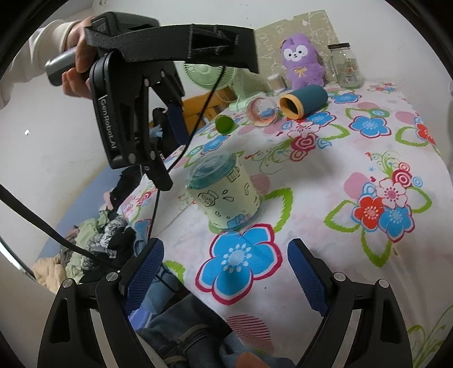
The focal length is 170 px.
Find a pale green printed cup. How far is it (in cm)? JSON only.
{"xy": [224, 195], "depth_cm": 16.6}
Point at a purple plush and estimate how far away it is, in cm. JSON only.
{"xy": [301, 65], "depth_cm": 41.3}
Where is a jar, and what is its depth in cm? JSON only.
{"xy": [345, 66], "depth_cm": 29.8}
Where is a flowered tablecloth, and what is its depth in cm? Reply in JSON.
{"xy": [326, 181], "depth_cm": 17.8}
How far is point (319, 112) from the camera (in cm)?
31.1
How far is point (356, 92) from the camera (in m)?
0.309
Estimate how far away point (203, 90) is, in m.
0.850
